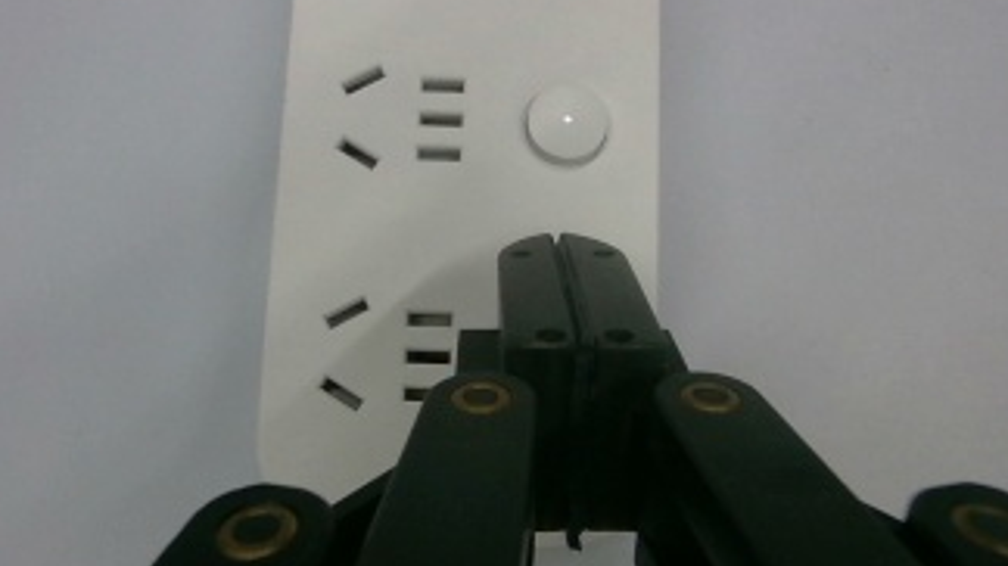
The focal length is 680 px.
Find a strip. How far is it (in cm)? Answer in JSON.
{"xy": [471, 185], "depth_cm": 12.3}
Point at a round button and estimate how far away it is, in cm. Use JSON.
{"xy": [567, 122], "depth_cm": 12.3}
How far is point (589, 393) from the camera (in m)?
0.082
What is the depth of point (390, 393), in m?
0.117
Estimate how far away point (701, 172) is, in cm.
15.5
